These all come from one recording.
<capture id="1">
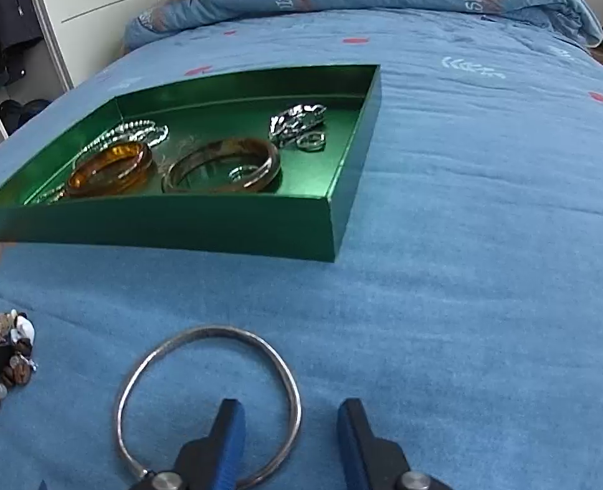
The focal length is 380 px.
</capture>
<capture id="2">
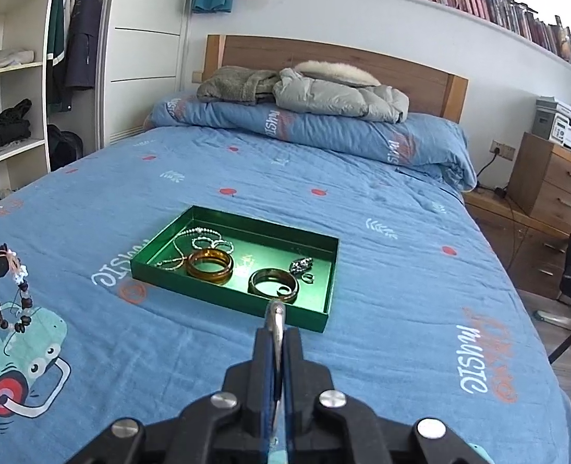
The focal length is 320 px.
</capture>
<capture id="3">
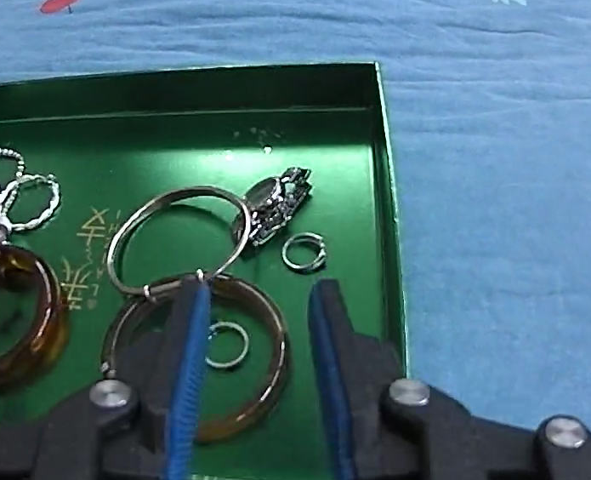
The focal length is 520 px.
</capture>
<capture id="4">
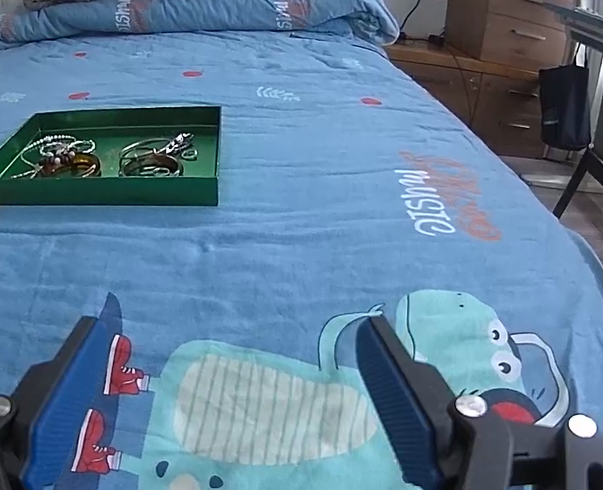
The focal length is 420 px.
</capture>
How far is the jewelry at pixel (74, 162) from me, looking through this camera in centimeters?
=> Around 45.8 cm.
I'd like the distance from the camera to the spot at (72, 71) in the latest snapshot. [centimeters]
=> Around 84.1 cm.
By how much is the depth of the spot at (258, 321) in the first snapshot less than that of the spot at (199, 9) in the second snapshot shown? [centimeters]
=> 145.0 cm.
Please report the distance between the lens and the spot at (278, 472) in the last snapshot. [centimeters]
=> Around 23.0 cm.
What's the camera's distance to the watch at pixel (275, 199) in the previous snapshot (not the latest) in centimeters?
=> Around 24.2 cm.
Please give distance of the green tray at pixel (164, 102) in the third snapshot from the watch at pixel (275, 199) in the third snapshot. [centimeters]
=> Around 11.0 cm.
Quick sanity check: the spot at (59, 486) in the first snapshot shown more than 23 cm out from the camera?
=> Nope.
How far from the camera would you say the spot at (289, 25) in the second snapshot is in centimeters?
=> Around 161.9 cm.
